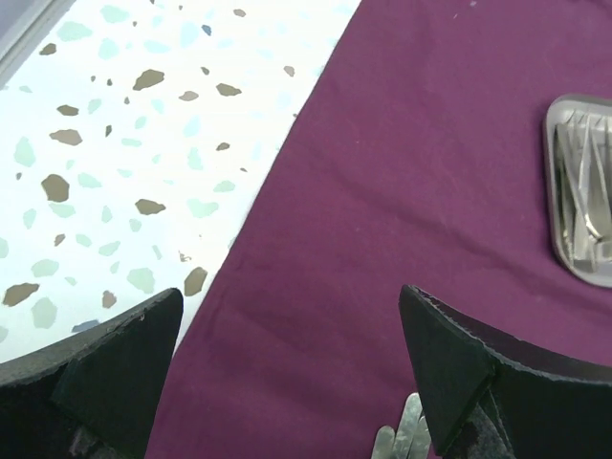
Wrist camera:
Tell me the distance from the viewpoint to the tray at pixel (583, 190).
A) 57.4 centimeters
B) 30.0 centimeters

B) 30.0 centimeters

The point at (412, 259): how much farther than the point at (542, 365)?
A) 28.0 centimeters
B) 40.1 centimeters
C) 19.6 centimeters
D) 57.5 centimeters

C) 19.6 centimeters

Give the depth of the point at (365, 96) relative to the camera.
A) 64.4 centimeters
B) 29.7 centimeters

B) 29.7 centimeters

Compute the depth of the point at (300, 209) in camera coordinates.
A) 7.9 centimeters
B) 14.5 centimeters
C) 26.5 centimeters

C) 26.5 centimeters

